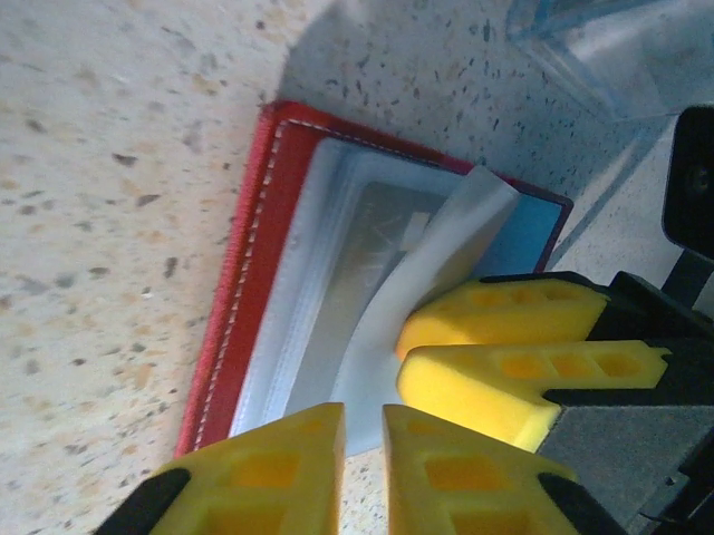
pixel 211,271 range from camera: 3 in.
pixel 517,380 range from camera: 4 in.
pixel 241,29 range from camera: 3 in.
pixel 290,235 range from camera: 4 in.
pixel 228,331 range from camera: 4 in.
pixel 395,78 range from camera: 4 in.
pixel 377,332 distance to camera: 5 in.
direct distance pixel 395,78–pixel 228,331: 3 in.
